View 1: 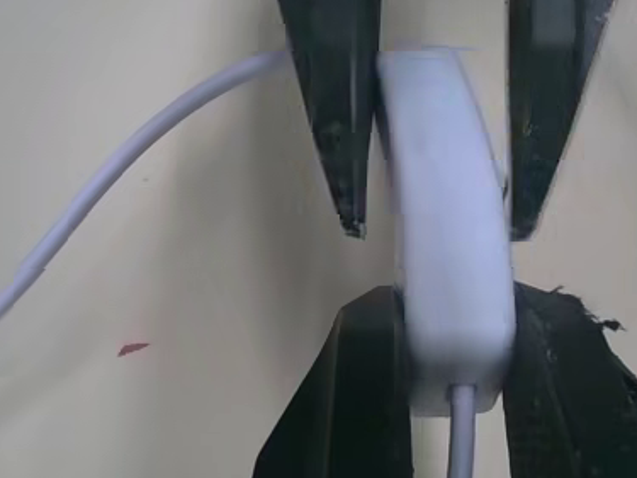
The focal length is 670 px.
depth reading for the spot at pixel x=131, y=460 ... 0.157 m.
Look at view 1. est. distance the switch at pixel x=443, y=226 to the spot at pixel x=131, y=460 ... 0.106 m.
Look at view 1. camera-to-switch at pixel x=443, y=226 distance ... 0.085 m.
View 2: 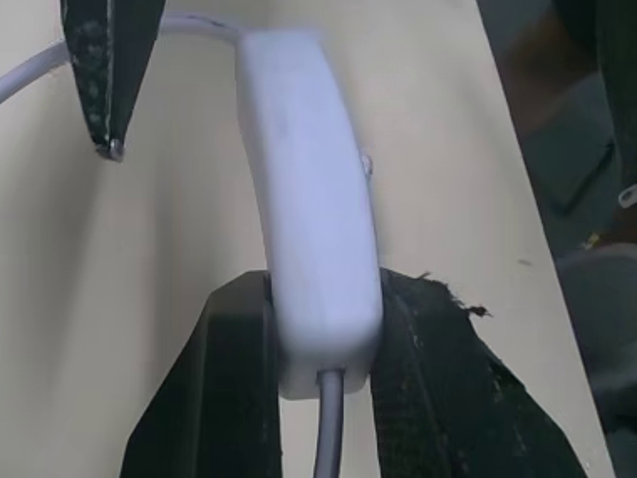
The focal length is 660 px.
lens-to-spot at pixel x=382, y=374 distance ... 0.082 m.
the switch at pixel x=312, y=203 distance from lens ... 0.087 m.
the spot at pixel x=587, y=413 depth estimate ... 0.182 m.
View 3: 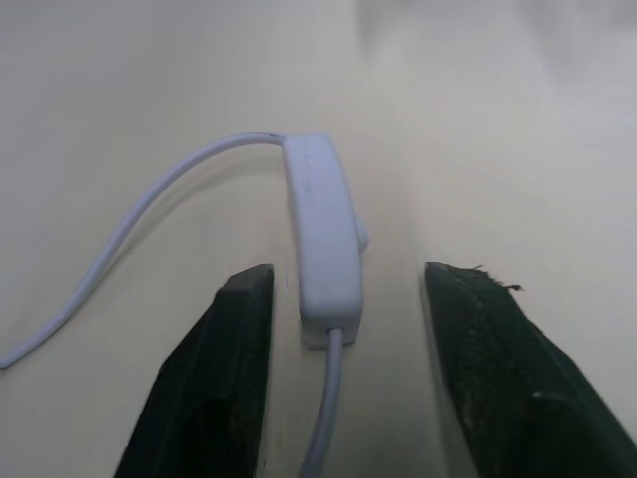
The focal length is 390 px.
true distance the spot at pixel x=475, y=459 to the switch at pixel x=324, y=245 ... 0.052 m.
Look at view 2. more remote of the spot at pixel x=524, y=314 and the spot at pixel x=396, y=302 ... The spot at pixel x=524, y=314.
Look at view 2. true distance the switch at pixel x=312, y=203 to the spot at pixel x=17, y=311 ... 0.107 m.
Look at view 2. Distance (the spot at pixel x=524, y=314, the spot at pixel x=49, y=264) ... 0.134 m.
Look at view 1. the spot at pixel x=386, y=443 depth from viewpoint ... 0.065 m.
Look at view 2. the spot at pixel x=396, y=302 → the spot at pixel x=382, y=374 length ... 0.009 m.
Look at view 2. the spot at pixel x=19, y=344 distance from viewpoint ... 0.155 m.
